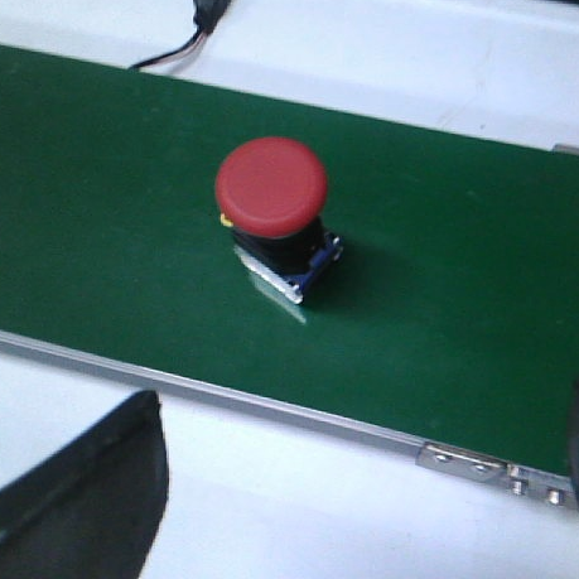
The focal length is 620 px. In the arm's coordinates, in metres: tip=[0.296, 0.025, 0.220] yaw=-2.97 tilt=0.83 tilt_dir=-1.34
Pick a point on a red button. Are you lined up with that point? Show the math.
Red button: pixel (270, 181)
Going straight down, the gripper lands at: (401, 517)
Error right in the picture ≈ -0.034 m
Error up in the picture ≈ 0.094 m
Picture right, in the arm's axes = (cos(yaw), sin(yaw)) = (cos(-2.97), sin(-2.97)) = (-0.985, -0.171)
Picture up, in the arm's axes = (-sin(yaw), cos(yaw)) = (0.171, -0.985)
Move = error right · picture right + error up · picture up = -0.034 · (-0.985, -0.171) + 0.094 · (0.171, -0.985) = (0.050, -0.087) m
Goal = tip + move = (0.296, 0.025) + (0.050, -0.087) = (0.346, -0.062) m
Length of the move = √(0.050² + (-0.087)²) = 0.100 m
Lined up (within 0.02 m)? 0.100 ≥ 0.02, so no
